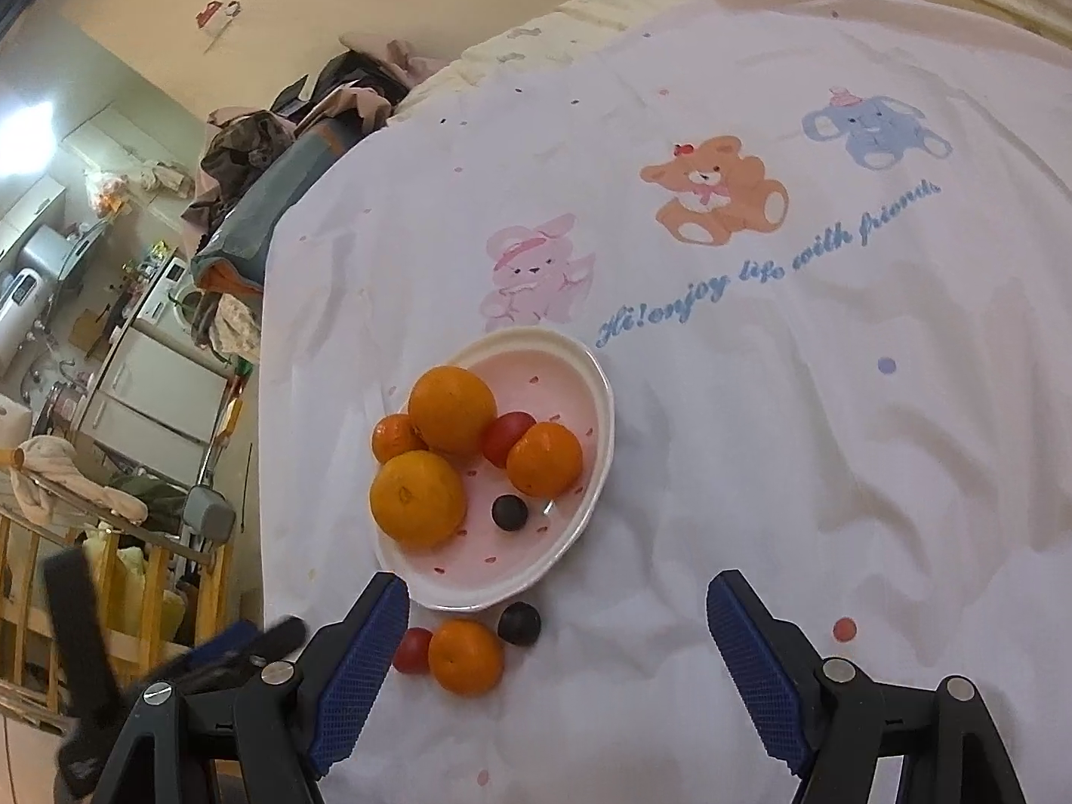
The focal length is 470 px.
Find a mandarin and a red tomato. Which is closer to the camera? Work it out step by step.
Mandarin: pixel (467, 656), depth: about 23.4 cm
Red tomato: pixel (505, 437), depth: about 29.0 cm
Compare the depths: 23.4 < 29.0
Closer: mandarin
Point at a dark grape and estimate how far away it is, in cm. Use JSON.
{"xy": [518, 623], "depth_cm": 23.6}
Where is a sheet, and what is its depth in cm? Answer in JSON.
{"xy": [841, 407], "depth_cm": 20.1}
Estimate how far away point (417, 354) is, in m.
0.399
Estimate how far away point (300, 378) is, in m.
0.442
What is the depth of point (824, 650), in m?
0.162
